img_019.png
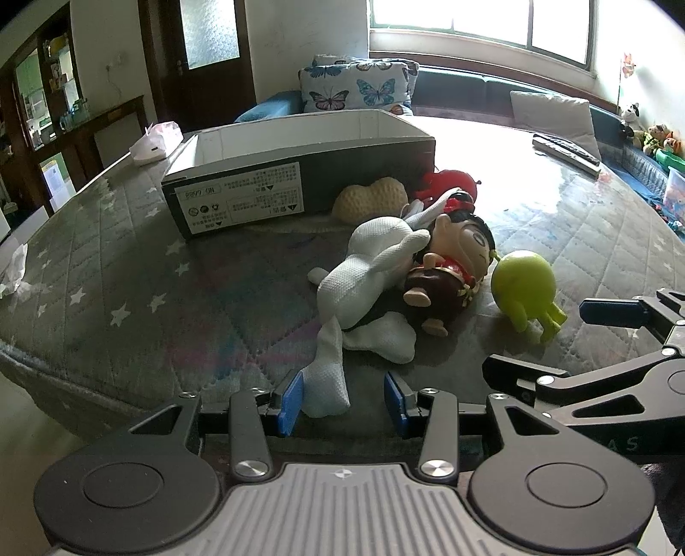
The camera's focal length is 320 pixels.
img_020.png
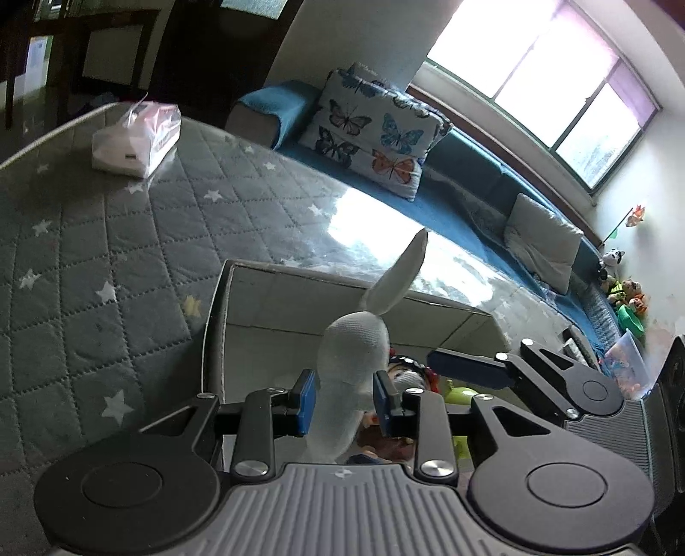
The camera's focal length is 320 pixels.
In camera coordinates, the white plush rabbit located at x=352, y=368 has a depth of 191 millimeters.
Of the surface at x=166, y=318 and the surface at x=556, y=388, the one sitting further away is the surface at x=166, y=318.
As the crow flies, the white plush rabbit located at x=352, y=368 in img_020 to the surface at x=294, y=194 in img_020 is 303 millimeters.
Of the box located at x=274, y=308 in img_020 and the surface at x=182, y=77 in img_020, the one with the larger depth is the surface at x=182, y=77 in img_020.
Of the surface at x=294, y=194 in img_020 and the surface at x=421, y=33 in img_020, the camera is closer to the surface at x=294, y=194 in img_020.
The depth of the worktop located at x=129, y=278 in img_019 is 265 millimeters.
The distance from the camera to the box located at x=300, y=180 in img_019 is 279 millimeters.
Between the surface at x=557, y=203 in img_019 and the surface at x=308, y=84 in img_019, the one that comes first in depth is the surface at x=557, y=203 in img_019.
